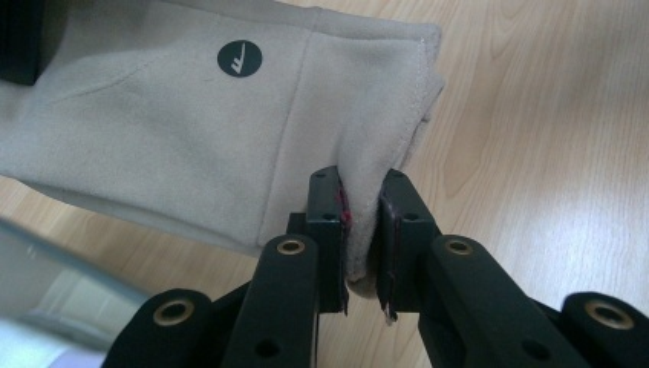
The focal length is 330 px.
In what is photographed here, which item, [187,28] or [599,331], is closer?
[599,331]

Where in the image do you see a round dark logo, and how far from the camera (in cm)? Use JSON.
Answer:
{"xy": [239, 59], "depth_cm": 13.9}

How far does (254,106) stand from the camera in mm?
127

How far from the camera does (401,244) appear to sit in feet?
0.245

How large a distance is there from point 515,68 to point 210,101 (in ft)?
0.784

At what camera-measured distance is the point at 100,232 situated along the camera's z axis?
0.955ft

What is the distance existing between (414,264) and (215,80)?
0.107 m

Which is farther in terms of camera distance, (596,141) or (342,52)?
(596,141)

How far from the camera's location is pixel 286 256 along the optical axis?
0.223 ft

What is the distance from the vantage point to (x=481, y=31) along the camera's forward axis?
0.919 feet

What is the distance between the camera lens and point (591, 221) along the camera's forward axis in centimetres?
19.7

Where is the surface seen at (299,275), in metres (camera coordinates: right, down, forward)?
(-0.004, 0.017, 0.063)

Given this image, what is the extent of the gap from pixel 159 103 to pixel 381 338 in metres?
0.173

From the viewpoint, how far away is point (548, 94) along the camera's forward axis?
24.0cm

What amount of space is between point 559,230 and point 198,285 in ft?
0.801

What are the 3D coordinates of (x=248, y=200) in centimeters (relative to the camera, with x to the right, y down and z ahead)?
(-2.4, 0.5, 11.0)

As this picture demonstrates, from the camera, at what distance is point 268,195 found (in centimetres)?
10.9

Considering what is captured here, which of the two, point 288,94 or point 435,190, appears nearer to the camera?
point 288,94
